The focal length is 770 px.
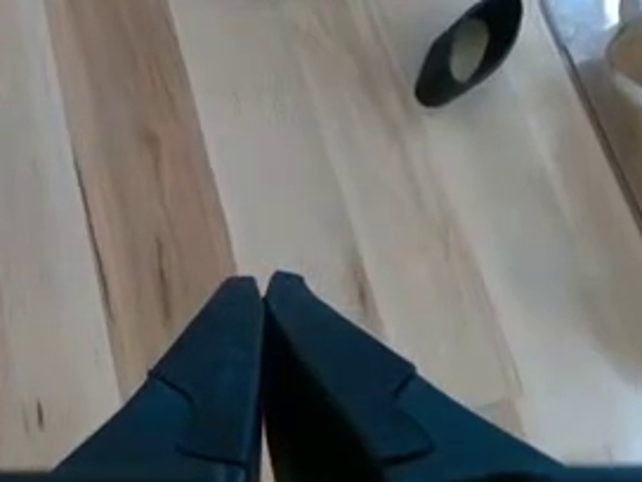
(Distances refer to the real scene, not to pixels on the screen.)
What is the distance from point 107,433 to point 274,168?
0.645ft

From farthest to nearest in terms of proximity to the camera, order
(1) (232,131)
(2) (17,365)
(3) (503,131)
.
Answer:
(3) (503,131), (1) (232,131), (2) (17,365)

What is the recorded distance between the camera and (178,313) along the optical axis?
225 mm

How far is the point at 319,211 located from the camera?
258mm

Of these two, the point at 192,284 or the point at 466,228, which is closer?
the point at 192,284

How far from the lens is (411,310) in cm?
26.0

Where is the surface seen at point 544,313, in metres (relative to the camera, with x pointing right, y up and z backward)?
(0.075, -0.024, -0.283)

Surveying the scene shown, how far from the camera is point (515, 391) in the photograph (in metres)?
0.27

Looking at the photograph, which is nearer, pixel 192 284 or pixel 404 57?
pixel 192 284

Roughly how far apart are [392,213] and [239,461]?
0.701ft

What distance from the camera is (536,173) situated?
1.000 feet

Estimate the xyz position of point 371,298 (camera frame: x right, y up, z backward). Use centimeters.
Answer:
(1.5, -1.8, -25.5)

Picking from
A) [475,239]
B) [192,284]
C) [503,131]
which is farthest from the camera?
[503,131]

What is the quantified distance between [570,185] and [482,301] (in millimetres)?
68

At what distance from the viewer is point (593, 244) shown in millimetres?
304

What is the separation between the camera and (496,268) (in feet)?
0.92

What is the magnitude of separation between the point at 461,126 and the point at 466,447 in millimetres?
243

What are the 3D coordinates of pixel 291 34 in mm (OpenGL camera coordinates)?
(-11, 75, -277)

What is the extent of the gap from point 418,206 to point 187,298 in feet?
0.30

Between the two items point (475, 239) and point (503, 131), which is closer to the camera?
point (475, 239)

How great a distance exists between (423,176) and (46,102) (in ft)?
0.44

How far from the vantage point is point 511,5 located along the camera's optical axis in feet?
1.00

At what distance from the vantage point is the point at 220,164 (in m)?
0.25
